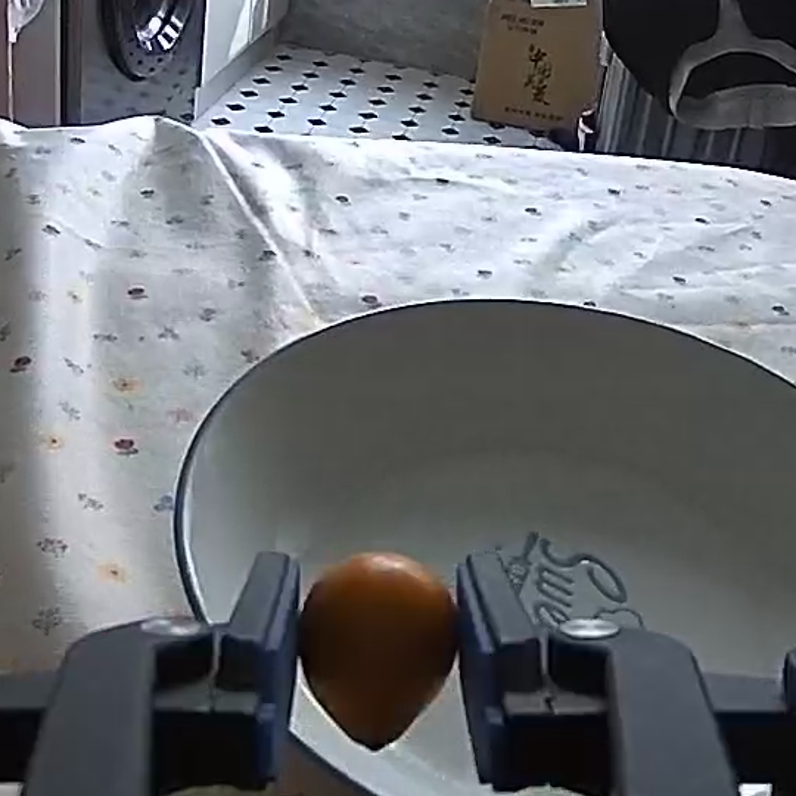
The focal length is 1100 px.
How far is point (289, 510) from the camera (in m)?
0.287
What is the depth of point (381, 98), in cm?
260.9
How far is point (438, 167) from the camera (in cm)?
53.5
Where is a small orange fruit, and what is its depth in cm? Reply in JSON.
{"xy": [382, 622], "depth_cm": 12.7}
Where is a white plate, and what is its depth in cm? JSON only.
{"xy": [693, 482], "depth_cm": 32.5}
